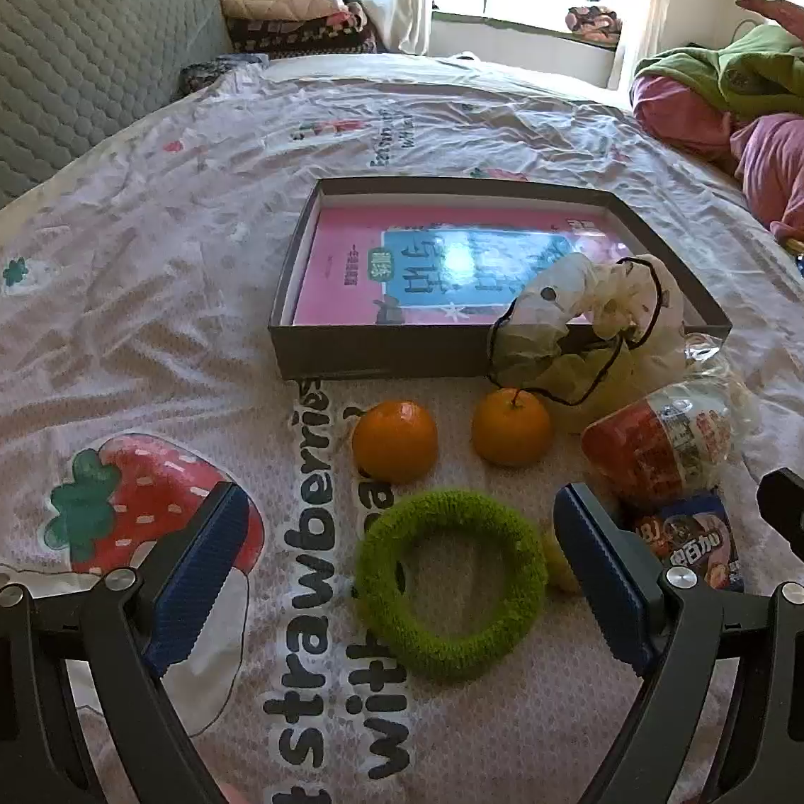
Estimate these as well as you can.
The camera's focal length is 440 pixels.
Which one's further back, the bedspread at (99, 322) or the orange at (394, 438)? The bedspread
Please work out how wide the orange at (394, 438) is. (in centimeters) About 3.9 cm
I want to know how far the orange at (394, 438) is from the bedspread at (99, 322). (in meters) About 0.240 m
